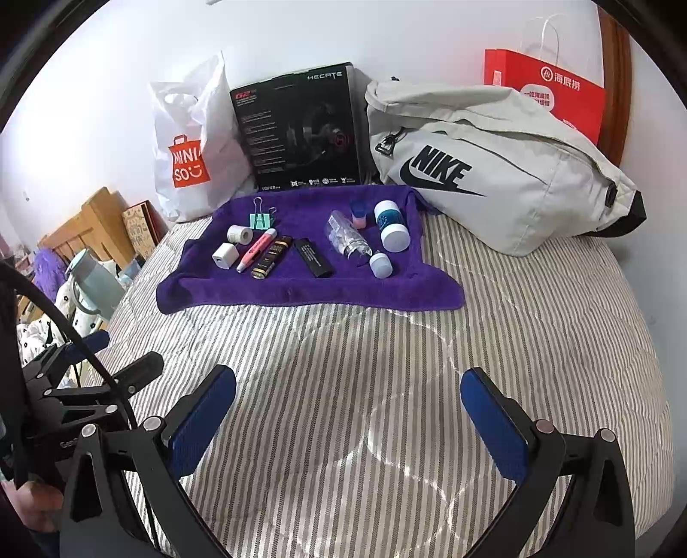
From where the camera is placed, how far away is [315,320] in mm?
283

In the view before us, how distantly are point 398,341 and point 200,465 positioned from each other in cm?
23.9

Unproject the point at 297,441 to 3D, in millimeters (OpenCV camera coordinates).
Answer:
(-45, 131, 201)

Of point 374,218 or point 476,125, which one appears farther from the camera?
point 374,218

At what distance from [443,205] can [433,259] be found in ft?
0.288

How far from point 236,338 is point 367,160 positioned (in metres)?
0.378

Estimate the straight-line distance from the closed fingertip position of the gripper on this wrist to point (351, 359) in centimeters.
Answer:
12.3

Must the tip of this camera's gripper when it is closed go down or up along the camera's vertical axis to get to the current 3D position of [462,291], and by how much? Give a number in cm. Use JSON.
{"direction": "up", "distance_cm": 3.7}

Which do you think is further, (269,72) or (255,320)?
(269,72)

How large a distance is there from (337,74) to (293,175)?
0.684 feet

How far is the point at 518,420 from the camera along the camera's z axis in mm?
66

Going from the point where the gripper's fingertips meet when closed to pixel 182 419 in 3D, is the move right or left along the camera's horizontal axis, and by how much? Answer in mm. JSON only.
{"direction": "left", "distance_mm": 56}

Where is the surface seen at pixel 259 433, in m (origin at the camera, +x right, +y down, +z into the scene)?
(-0.082, 0.130, 0.207)

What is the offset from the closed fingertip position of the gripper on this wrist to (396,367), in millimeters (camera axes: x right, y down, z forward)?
(43, 34, 108)

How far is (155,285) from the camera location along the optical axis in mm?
370

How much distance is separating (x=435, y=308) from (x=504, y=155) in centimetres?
20.1

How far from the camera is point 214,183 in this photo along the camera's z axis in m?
0.418

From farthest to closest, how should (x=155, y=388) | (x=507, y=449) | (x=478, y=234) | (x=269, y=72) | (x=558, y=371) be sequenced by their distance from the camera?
(x=269, y=72) > (x=478, y=234) > (x=155, y=388) > (x=558, y=371) > (x=507, y=449)

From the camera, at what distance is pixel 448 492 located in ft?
0.505

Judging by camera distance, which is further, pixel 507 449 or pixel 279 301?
pixel 279 301

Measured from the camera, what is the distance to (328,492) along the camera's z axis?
16.8 cm

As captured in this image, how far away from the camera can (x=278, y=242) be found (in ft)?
1.179

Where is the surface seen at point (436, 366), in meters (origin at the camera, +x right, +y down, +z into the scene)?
(0.081, 0.070, 0.231)

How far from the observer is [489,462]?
163mm

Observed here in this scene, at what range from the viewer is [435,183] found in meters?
0.329

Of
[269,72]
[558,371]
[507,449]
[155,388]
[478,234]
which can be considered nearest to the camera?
[507,449]

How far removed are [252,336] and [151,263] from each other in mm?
333
